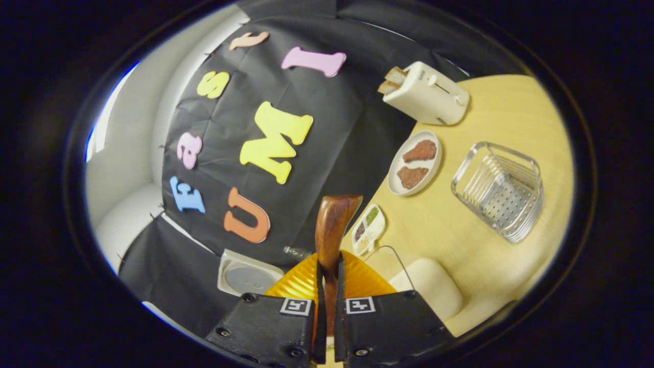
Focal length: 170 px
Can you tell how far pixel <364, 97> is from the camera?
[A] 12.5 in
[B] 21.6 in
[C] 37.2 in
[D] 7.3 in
[B] 21.6 in

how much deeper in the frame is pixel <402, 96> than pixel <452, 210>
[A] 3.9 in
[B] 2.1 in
[B] 2.1 in

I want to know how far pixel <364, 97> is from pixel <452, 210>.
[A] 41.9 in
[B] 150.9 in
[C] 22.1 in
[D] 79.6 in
[C] 22.1 in

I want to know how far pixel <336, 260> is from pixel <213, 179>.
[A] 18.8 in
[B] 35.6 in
[B] 35.6 in

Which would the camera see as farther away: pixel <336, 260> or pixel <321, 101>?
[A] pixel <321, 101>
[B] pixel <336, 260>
[A] pixel <321, 101>

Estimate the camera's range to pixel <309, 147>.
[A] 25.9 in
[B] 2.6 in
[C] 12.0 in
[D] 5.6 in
[A] 25.9 in

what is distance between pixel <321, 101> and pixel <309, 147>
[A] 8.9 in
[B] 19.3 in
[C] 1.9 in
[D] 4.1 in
[A] 8.9 in

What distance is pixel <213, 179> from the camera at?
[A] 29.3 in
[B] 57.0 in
[A] 29.3 in

